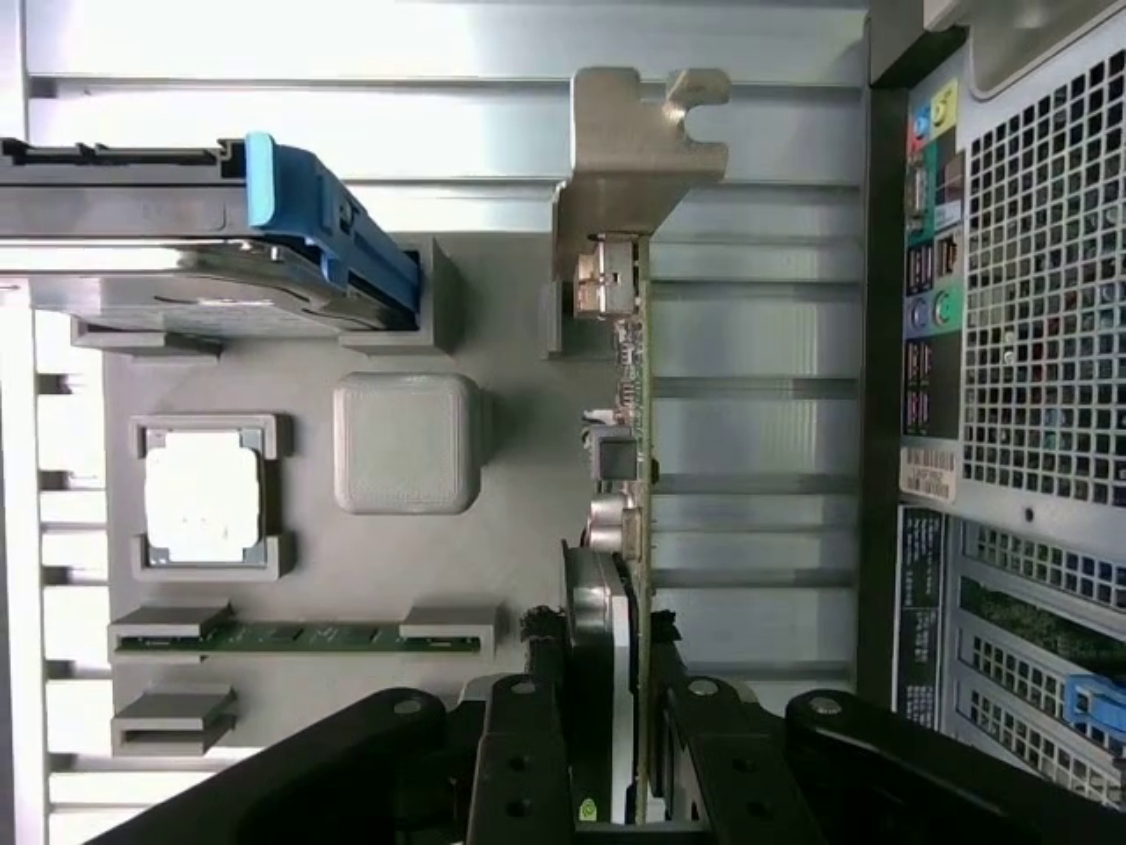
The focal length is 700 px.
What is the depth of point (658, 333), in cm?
28.4
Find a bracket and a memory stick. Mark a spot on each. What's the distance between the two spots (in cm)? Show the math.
Bracket: at (637, 155), depth ≈ 11.2 cm
Memory stick: at (280, 636), depth ≈ 26.6 cm
Offset across the image ≈ 17.3 cm
Depth offset = 26.6 - 11.2 = 15.4 cm
Straight-line distance = sqrt(offset across the image^2 + depth offset^2) = sqrt(17.3^2 + 15.4^2) = 23.2 cm
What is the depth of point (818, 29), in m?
0.277
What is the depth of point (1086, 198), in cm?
17.7
